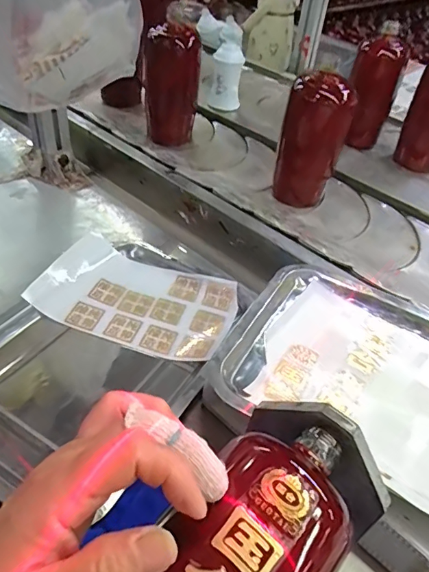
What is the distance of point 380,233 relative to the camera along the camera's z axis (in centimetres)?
59.7

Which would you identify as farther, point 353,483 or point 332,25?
point 332,25

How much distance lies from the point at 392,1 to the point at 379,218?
153.1 centimetres

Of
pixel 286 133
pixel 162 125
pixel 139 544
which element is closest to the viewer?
pixel 139 544

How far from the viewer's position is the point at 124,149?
670 mm

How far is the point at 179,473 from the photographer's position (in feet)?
0.614

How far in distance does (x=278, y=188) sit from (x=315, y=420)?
1.394 feet

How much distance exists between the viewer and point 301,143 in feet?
1.896

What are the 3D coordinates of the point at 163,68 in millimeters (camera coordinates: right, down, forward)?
(-73, -312, 632)

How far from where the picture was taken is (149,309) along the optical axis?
0.480 m

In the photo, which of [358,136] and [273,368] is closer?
[273,368]

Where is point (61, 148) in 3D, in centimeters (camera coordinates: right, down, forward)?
(-21.9, -19.6, 62.9)

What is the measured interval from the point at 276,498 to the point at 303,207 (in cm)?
48.4

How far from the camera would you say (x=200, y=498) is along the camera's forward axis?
0.623ft

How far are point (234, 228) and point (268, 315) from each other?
188mm

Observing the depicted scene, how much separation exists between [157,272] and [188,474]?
0.341 m

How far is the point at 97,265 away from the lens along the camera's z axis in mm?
483

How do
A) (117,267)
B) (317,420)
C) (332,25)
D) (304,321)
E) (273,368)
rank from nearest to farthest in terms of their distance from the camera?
(317,420) → (273,368) → (304,321) → (117,267) → (332,25)

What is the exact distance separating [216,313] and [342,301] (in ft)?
0.441

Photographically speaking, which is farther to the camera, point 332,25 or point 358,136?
point 332,25

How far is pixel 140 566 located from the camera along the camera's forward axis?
17.4 centimetres

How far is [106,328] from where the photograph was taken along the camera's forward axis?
1.480 feet

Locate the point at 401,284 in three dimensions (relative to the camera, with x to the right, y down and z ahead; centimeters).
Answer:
(22.2, -0.2, 52.3)
